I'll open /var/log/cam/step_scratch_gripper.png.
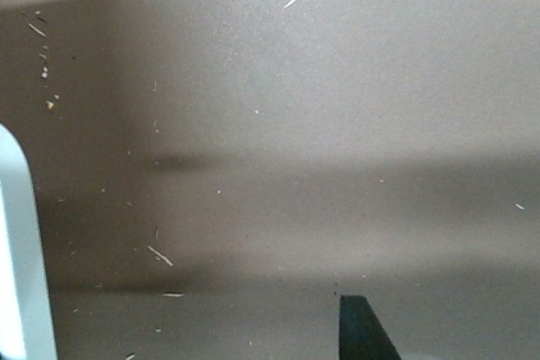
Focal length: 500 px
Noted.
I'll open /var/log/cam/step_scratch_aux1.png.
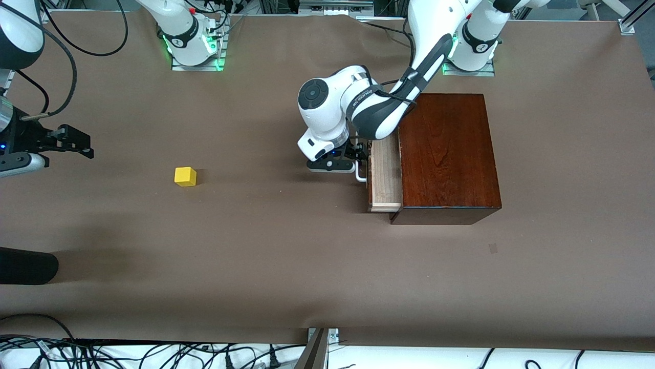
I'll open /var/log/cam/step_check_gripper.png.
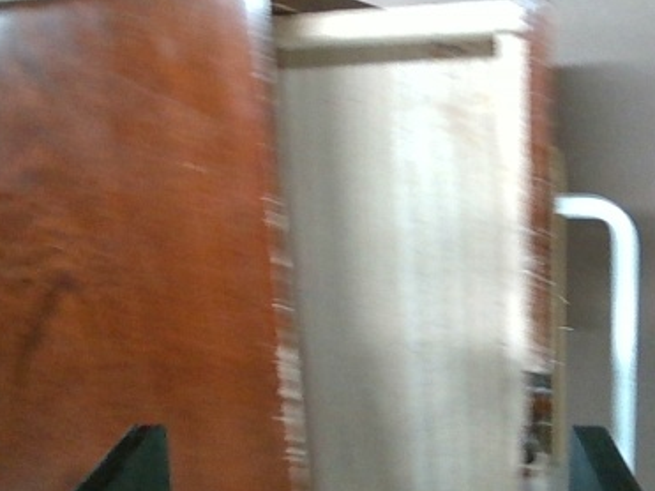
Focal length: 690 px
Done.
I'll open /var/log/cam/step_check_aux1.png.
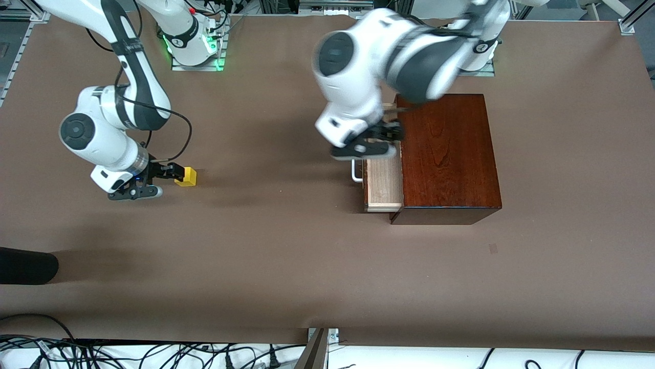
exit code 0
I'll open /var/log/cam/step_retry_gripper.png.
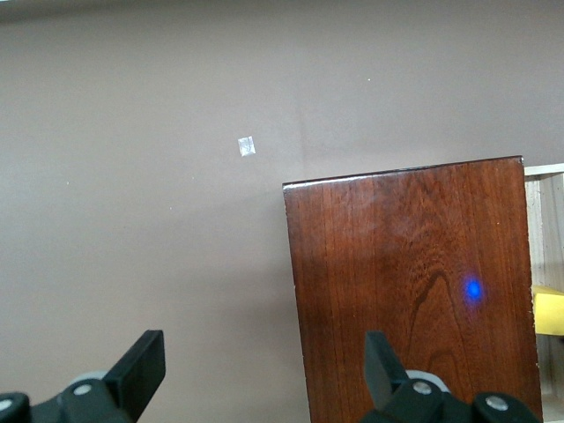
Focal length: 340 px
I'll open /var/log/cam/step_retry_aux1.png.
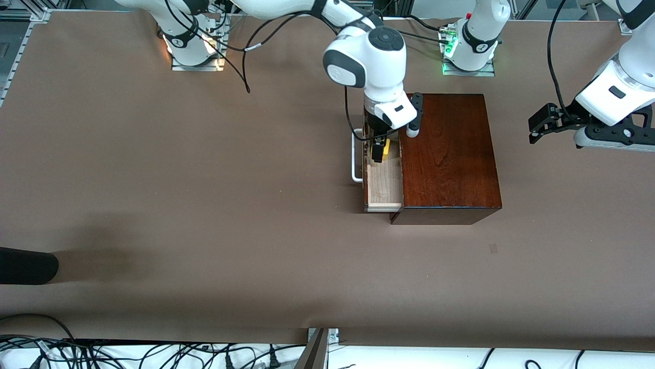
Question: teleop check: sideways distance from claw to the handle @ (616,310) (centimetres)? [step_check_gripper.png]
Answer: Right by 14.1 cm

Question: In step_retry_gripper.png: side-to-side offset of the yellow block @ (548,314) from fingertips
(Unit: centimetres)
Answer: Right by 33.0 cm

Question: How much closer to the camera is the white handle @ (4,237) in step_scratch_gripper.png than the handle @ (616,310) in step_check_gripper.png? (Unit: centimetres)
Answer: 32.3 cm

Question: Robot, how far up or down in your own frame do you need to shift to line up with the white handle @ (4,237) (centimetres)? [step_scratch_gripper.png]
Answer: Up by 4.2 cm

